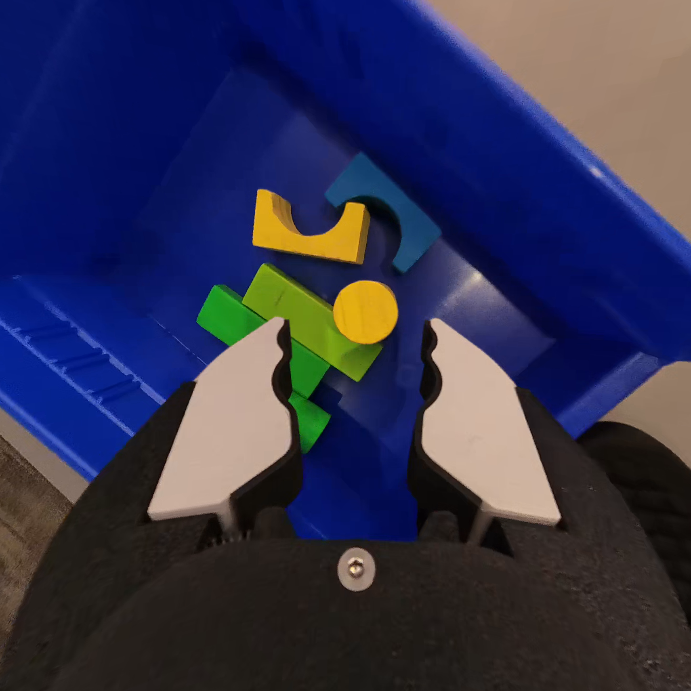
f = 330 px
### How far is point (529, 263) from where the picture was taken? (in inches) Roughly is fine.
Roughly 6 in

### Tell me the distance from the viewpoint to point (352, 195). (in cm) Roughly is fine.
Roughly 17 cm

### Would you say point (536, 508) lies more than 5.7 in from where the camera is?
No

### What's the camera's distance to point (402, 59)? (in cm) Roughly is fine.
Roughly 11 cm

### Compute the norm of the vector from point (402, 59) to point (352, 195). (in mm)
Roughly 63 mm

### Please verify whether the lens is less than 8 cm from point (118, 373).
No

